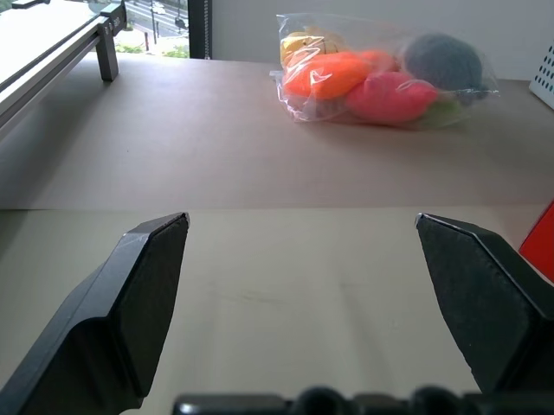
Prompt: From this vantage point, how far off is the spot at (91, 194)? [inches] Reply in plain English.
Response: Looking through the camera, the spot at (91, 194) is about 9.0in away.

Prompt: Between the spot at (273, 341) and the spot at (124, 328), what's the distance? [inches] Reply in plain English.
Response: Measured in 3D, the distance from the spot at (273, 341) to the spot at (124, 328) is 4.3in.

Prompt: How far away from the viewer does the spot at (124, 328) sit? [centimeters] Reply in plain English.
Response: Looking through the camera, the spot at (124, 328) is about 6.2cm away.

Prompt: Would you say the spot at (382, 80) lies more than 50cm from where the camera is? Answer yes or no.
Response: no

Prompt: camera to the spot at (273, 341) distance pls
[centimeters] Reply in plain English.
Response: The camera is separated from the spot at (273, 341) by 16.0cm.

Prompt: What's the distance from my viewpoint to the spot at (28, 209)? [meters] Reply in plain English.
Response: The z-distance from the camera to the spot at (28, 209) is 0.213m.

